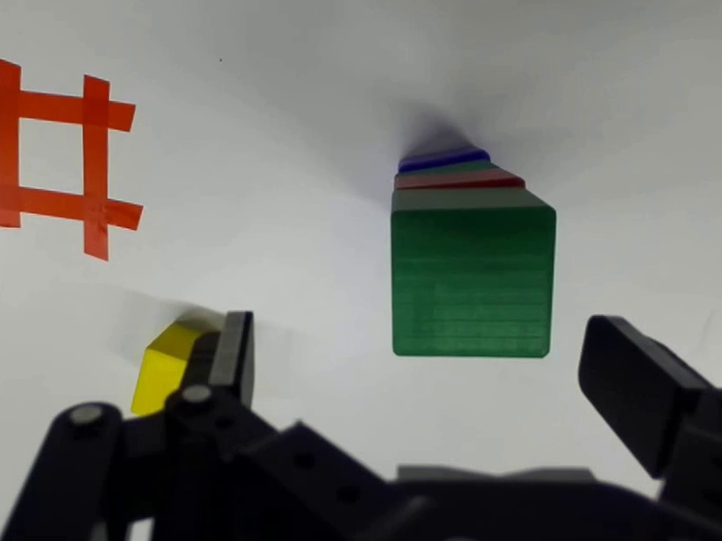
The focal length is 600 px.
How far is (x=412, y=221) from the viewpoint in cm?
19.2

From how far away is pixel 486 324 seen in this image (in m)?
0.200

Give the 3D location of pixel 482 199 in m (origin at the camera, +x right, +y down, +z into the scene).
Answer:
(0.040, -0.024, 0.205)

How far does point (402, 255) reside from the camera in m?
0.196

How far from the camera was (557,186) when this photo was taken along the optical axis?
1.263 feet

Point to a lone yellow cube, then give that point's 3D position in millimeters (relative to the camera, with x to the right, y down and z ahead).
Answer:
[157, 380], at (-131, 70, 377)

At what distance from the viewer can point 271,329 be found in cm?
41.8

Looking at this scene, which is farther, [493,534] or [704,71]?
[704,71]

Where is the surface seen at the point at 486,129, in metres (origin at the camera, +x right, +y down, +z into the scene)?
(0.076, -0.087, 0.378)

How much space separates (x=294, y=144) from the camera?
0.385m

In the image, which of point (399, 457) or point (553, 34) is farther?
point (399, 457)

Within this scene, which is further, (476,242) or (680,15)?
(680,15)

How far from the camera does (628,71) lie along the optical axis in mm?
367

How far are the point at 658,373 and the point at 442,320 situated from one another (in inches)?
2.97

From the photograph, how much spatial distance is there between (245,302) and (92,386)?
0.140 metres

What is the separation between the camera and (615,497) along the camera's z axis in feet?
0.291

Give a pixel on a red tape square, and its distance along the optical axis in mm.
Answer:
(95, 155), 393 mm

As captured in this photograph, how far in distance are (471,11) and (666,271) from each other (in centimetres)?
20.0
